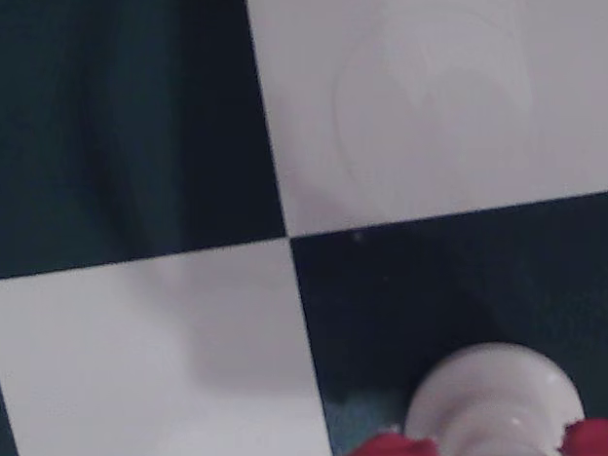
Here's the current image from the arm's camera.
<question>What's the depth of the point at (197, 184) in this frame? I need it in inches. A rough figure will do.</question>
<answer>Depth: 5 inches.</answer>
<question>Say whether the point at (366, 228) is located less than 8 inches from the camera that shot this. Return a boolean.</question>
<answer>True</answer>
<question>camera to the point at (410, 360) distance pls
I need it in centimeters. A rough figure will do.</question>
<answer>About 13 centimeters.</answer>
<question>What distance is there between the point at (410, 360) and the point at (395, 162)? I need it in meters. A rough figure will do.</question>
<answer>Around 0.02 meters, point to point.</answer>
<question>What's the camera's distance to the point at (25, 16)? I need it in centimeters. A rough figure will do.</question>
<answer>It's roughly 13 centimeters from the lens.</answer>
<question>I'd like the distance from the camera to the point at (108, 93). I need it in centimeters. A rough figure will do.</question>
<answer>Estimated at 13 centimeters.</answer>
